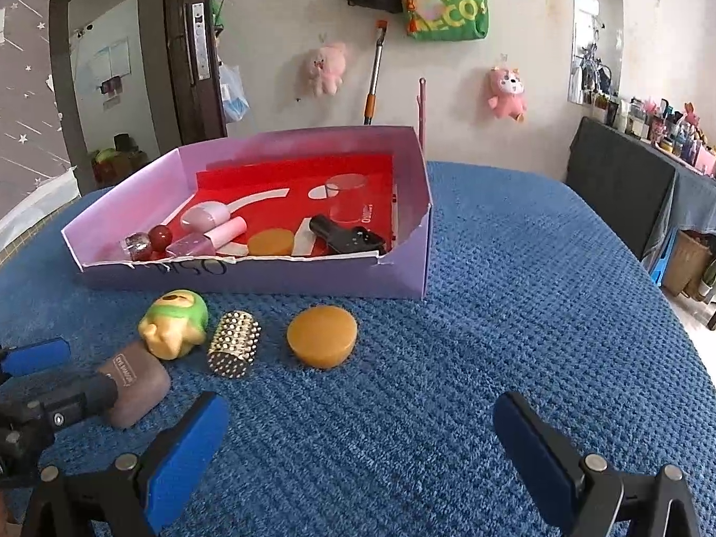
Query: Does a 0.071 meters opening suffice to grasp the amber puck at (322, 336) across its width?
Result: yes
Query: How far would I have to move to get from the grey-brown eye shadow case at (143, 384) to the dark side table at (623, 199) in a straight line? (Unit: meters)
Result: roughly 1.374 meters
Query: how far apart the gold studded cylinder at (234, 344) and the amber puck at (322, 336)
(Unit: meters)
Result: roughly 0.047 meters
Query: The purple box at (254, 278) vs the gold studded cylinder at (234, 344), which is nearer the lens?
Result: the gold studded cylinder
Query: Which of the amber puck at (322, 336) and the dark side table at (623, 199) is the camera farther from?
Result: the dark side table
